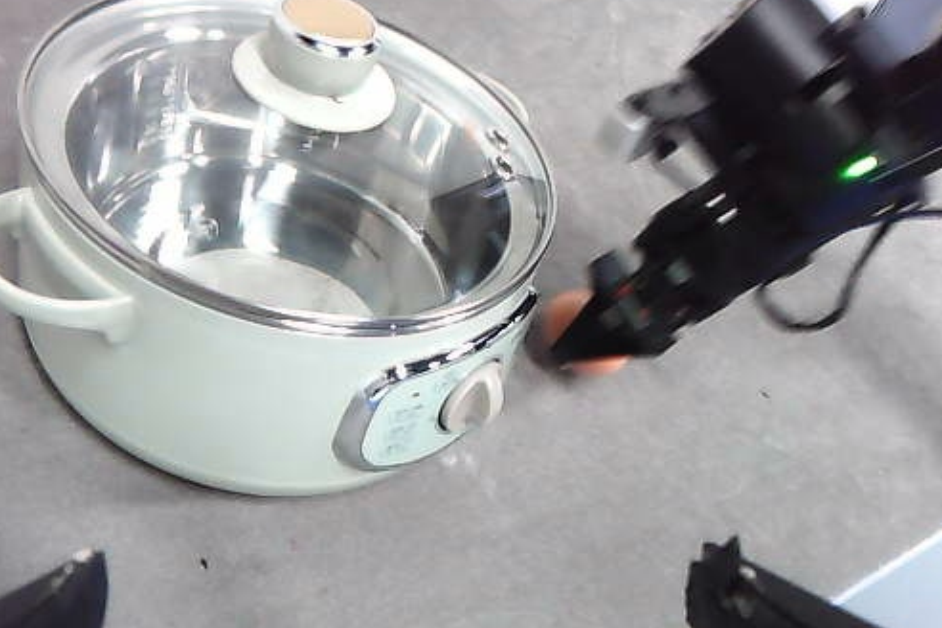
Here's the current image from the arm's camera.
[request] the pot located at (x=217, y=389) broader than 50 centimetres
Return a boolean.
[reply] False
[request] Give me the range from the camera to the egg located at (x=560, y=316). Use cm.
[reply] 53.0 centimetres.
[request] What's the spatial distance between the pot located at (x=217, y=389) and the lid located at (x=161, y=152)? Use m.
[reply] 0.167 metres.
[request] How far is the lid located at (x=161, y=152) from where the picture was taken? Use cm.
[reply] 45.0 centimetres.
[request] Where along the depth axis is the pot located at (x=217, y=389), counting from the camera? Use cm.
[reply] 35.0 centimetres.
